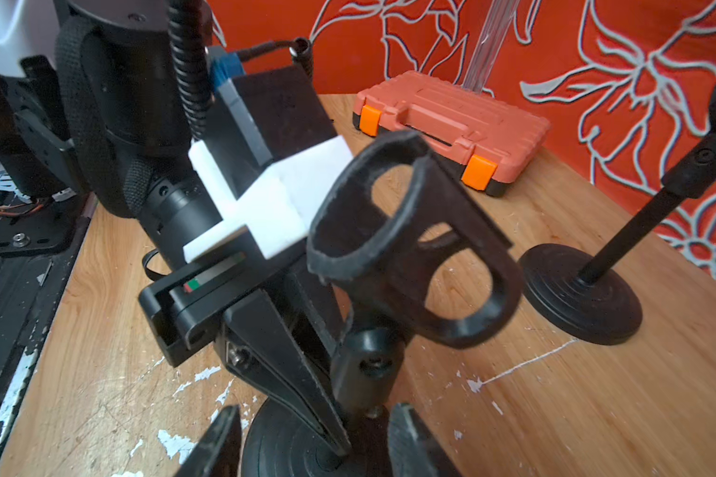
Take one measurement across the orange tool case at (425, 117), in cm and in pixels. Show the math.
True span ~ 26.9 cm
Edge pixels: (363, 90), (528, 162)
Apparent span = sqrt((528 - 363)**2 + (162 - 90)**2) = 180 px
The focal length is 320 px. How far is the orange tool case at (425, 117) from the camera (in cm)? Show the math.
Distance from the camera = focal length * true span / apparent span = 320 * 26.9 / 180 = 47.8 cm
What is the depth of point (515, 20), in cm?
64.8
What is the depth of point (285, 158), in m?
0.086
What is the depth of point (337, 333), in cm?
15.0
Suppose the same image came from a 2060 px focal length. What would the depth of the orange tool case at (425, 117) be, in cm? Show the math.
Distance from the camera = focal length * true span / apparent span = 2060 * 26.9 / 180 = 307.9 cm
